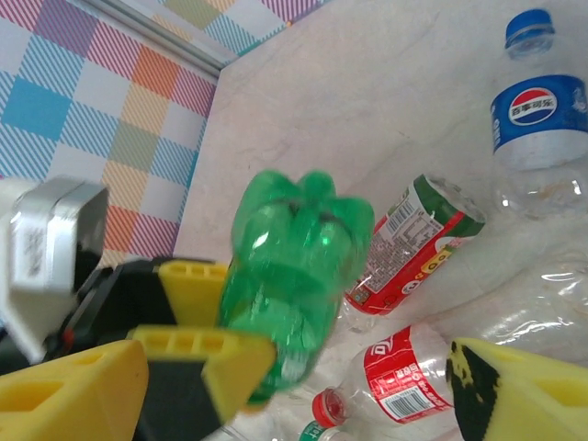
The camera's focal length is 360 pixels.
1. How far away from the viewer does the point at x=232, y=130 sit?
Roughly 0.690 m.
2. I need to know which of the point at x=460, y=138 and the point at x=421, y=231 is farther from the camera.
The point at x=460, y=138.
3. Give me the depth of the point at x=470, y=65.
Roughly 0.343 m.
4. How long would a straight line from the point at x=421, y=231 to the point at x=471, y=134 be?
Roughly 0.126 m.
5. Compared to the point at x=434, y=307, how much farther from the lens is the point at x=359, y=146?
Roughly 0.116 m.
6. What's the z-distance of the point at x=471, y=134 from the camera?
Roughly 0.325 m.
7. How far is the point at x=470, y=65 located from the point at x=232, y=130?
Roughly 0.448 m.
